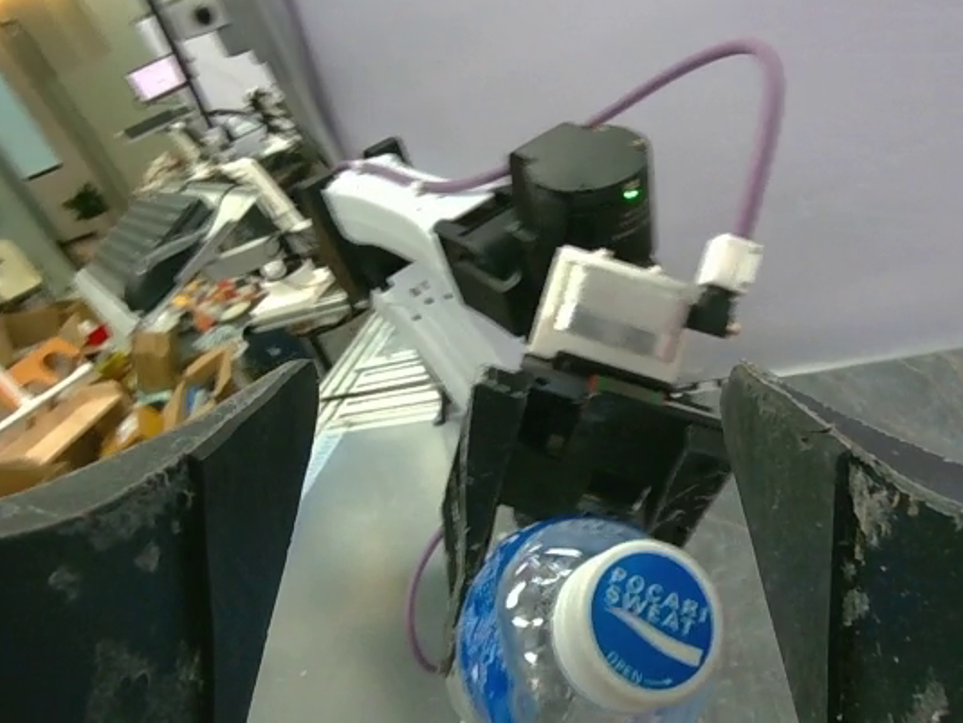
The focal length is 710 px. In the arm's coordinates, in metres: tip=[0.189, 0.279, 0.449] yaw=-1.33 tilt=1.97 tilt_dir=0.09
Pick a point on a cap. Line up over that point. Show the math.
Cap: at (637, 610)
Going straight down, the gripper lands at: (595, 559)
Offset right in the image ≈ 0.010 m
Offset up in the image ≈ -0.031 m
Image right, in the arm's axes = (cos(yaw), sin(yaw)) = (cos(-1.33), sin(-1.33)) = (0.238, -0.971)
Image up, in the arm's axes = (-sin(yaw), cos(yaw)) = (0.971, 0.238)
Move = offset right · image right + offset up · image up = 0.010 · (0.238, -0.971) + (-0.031) · (0.971, 0.238) = (-0.028, -0.017) m
New position = tip + move = (0.189, 0.279) + (-0.028, -0.017) = (0.161, 0.262) m
Length of the move = √((-0.028)² + (-0.017)²) = 0.033 m
Lined up to begin with (within 0.02 m)? 0.033 ≥ 0.02, so no
